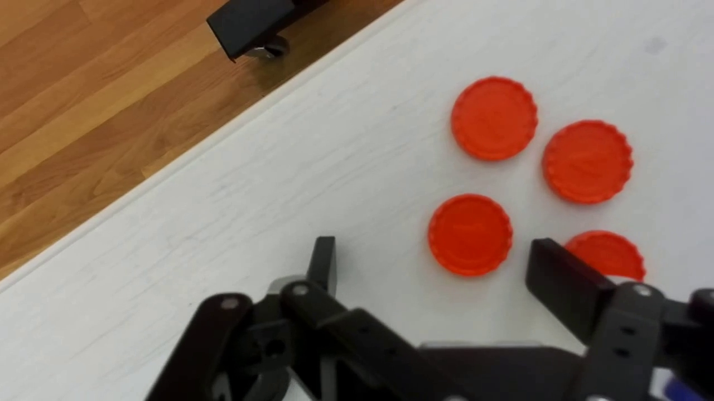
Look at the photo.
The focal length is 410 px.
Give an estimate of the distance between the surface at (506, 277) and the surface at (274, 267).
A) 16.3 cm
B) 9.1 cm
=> B
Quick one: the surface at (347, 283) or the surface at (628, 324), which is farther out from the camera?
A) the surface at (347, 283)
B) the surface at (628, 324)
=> A
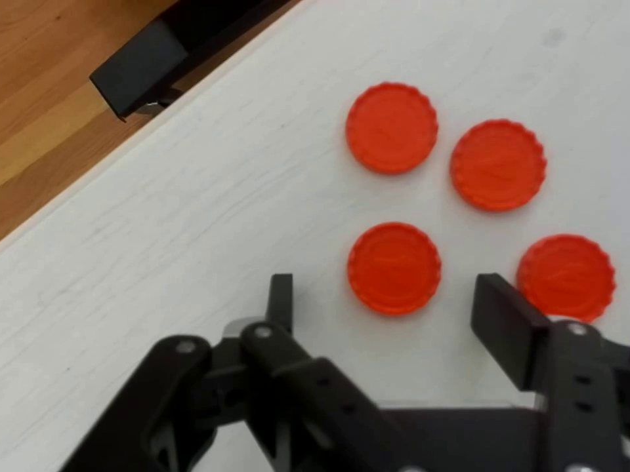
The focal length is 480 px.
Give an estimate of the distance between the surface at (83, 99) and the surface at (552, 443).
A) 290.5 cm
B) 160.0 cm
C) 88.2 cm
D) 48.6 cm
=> C
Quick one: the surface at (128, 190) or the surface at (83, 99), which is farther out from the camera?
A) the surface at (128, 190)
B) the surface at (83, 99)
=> B
